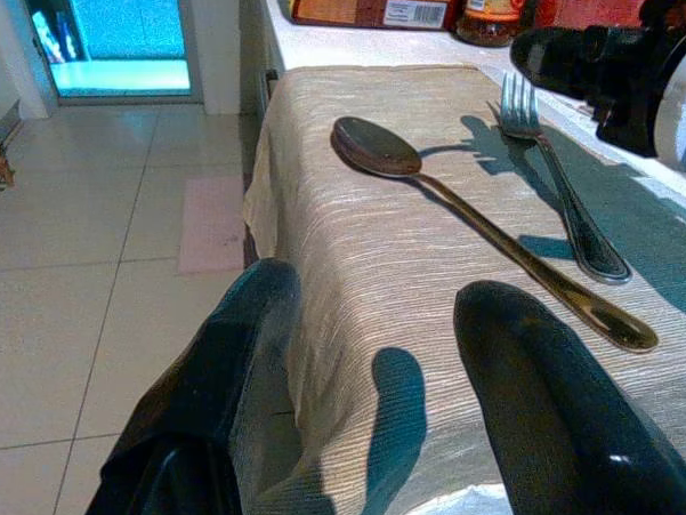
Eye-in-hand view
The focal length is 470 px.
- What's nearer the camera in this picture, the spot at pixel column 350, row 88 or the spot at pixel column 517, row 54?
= spot at pixel column 517, row 54
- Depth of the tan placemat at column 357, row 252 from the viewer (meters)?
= 0.20
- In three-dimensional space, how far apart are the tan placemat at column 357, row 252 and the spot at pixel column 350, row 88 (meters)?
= 0.20
